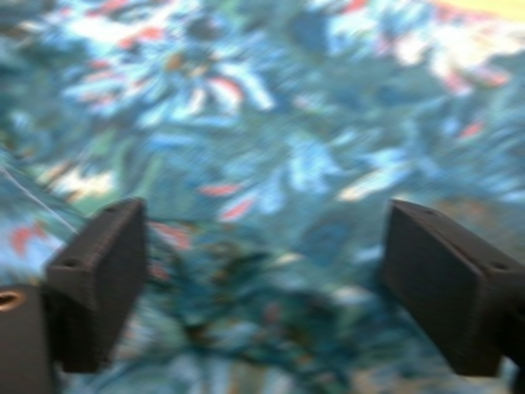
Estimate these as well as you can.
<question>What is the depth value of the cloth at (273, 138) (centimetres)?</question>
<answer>16.0 centimeters</answer>
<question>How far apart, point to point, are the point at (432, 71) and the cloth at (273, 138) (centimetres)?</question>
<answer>8.6 centimeters</answer>
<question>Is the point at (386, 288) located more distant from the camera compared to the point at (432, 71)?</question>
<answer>No</answer>
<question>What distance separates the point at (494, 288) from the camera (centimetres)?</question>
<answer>6.8 centimeters</answer>
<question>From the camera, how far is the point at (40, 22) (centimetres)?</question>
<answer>20.3 centimeters</answer>
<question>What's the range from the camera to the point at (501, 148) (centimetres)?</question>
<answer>15.3 centimeters</answer>
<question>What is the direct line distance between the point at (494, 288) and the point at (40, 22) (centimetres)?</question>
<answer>25.3 centimeters</answer>
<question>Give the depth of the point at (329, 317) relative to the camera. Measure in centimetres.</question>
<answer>11.7 centimeters</answer>
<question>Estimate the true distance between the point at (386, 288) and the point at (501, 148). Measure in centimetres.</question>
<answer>9.5 centimeters</answer>
